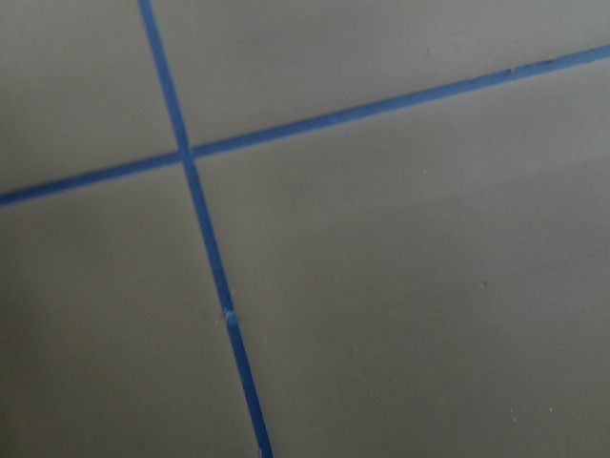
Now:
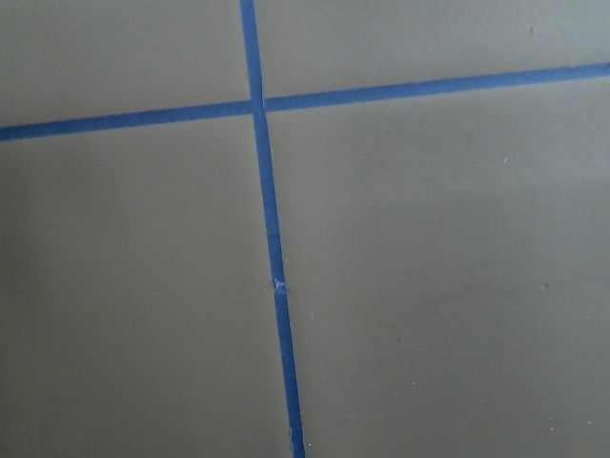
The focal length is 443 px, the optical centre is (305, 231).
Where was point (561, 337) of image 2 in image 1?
[504, 331]
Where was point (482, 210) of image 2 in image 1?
[408, 221]
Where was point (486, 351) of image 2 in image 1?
[433, 353]
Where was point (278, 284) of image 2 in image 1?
[228, 314]
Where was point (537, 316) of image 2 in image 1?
[476, 314]
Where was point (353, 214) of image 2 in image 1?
[288, 241]
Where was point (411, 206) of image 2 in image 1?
[341, 227]
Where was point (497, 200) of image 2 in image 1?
[420, 211]
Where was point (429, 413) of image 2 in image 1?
[388, 419]
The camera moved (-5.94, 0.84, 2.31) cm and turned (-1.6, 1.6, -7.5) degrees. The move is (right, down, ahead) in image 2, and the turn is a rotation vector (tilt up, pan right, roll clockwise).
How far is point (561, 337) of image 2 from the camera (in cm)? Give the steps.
Match in image 1: (504, 331)
Lens distortion: small
Without the rotation = (504, 331) rotated by (1.6, -1.6, 7.5) degrees = (474, 341)
Shift in x = 474 − 561 = -87 px
Pixels from centre = 474 − 305 = 169 px
Depth = (focal length × move right − pixels from centre × move ahead) ÷ shift = (443 × (-5.94) − 169 × 2.31) ÷ (-87) = (-2631.42 − 390.39) ÷ (-87) = -3021.81 ÷ (-87) = 34.7 cm
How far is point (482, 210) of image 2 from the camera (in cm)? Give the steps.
Match in image 1: (408, 221)
Lens distortion: small
Without the rotation = (408, 221) rotated by (1.6, -1.6, 7.5) degrees = (396, 221)
Shift in x = 396 − 482 = -86 px
Pixels from centre = 396 − 305 = 91 px
Depth = (focal length × move right − pixels from centre × move ahead) ÷ shift = (443 × (-5.94) − 91 × 2.31) ÷ (-86) = (-2631.42 − 210.21) ÷ (-86) = -2841.63 ÷ (-86) = 33.0 cm
